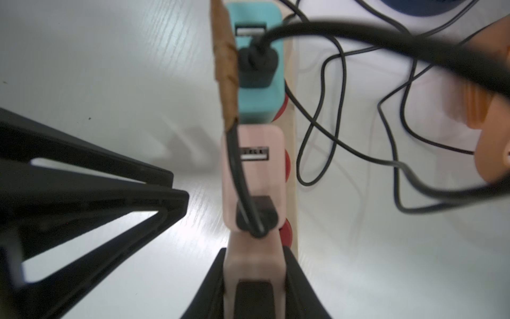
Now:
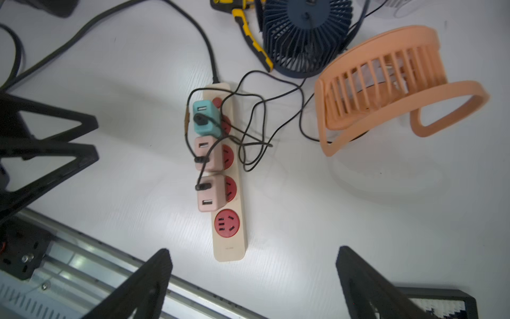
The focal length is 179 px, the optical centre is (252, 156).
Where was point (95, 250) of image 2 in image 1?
out of view
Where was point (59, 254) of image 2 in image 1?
out of view
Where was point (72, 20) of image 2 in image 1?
out of view
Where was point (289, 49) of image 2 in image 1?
out of view
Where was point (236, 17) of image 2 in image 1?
out of view
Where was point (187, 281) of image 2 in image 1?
out of view
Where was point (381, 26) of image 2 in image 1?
out of view
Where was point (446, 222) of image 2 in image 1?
out of view
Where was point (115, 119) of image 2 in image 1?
out of view
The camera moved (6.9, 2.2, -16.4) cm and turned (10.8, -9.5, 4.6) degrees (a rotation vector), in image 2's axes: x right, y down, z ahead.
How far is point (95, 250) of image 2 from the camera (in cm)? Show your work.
In image 1: out of view, so can't triangulate
Depth ≈ 29.1 cm
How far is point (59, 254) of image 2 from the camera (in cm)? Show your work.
In image 1: out of view, so can't triangulate
Depth ≈ 29.3 cm
